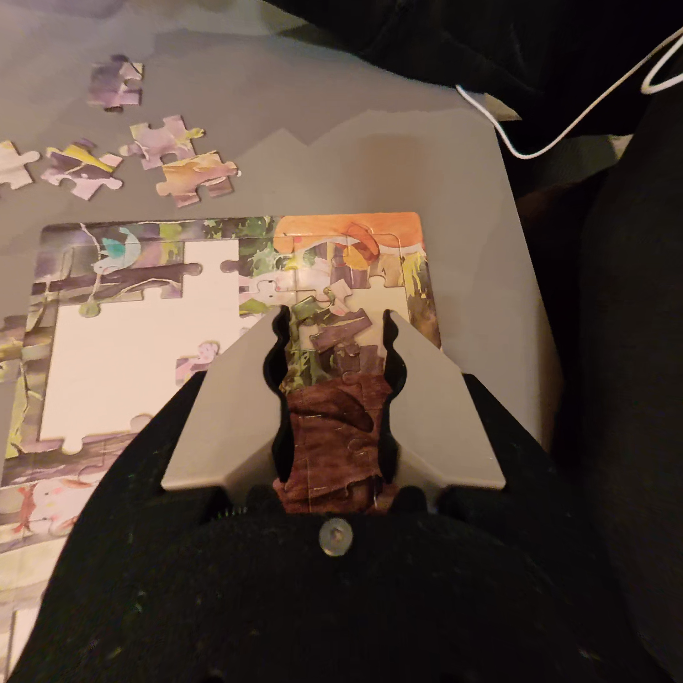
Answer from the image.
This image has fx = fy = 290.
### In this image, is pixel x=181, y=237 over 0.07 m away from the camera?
yes

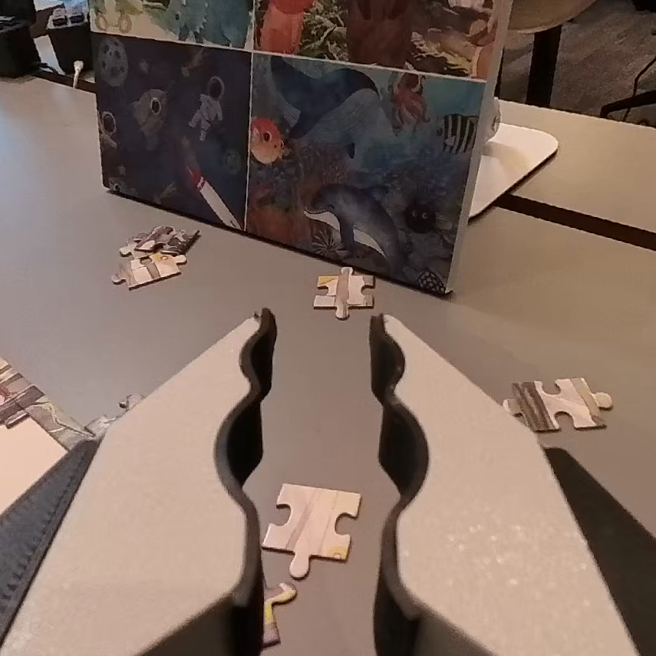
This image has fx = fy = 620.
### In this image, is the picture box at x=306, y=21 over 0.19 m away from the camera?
yes

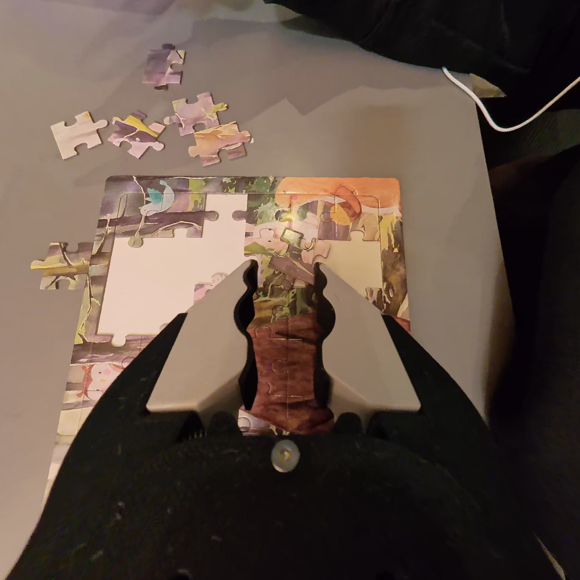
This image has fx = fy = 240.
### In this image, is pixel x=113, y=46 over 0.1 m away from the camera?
yes

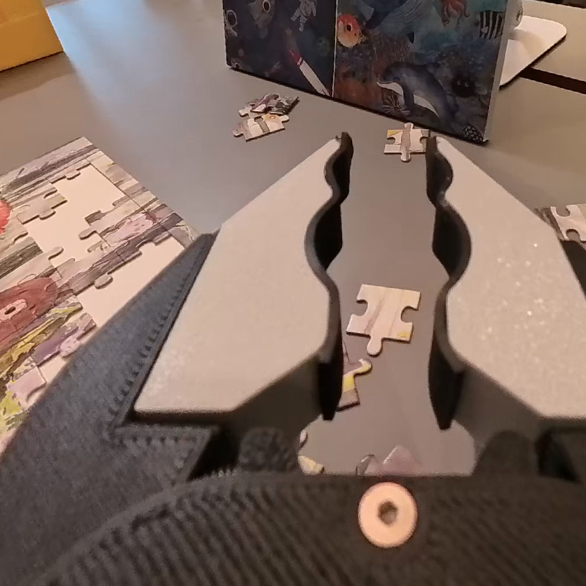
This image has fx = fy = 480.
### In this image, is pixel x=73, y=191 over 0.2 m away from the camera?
yes

